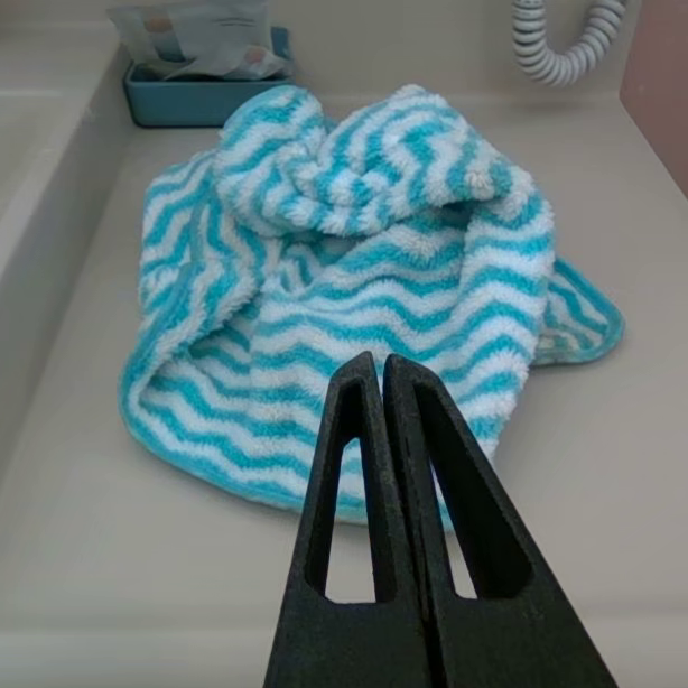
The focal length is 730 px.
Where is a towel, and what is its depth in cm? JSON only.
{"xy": [349, 236], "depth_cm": 34.0}
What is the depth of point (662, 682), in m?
0.241
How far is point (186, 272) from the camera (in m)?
0.351
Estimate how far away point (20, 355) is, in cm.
32.7
